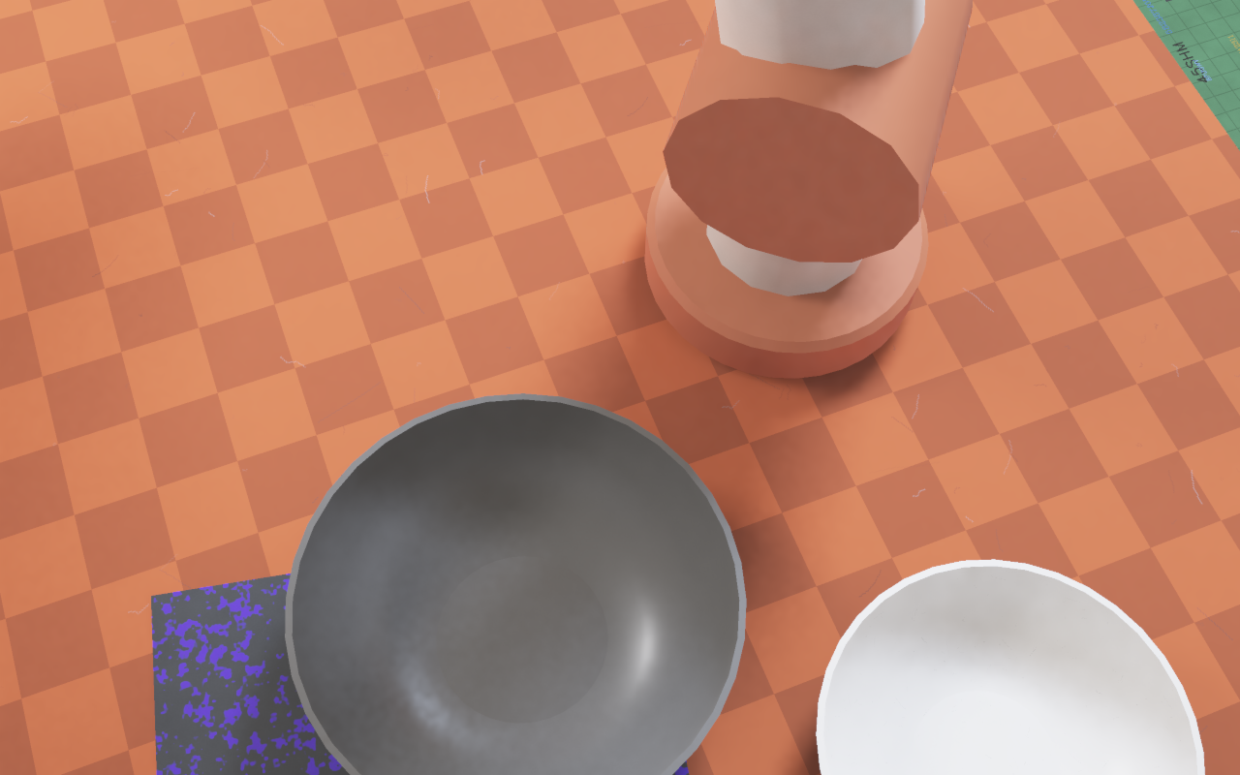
Question: need distance the bowl at pixel <515, 598> to point <1181, 201>
Give it in m.
Answer: It comes to 0.421 m.

Question: From this vantage point, how far off is the bowl at pixel <515, 598> (m)?
Answer: It's 0.647 m away.

Question: How far off is point <1181, 201> from whoever took this picture (m)?
Answer: It's 0.761 m away.

Question: Point <678, 189> and point <400, 142>: distance (m)?
Answer: 0.223 m

Question: Give the depth of point <499, 616> relative to the camera. Give it in m.
Answer: Estimated at 0.643 m.

Question: how far between point <94, 196> and point <352, 6>
Give it in m.
Answer: Looks like 0.184 m.

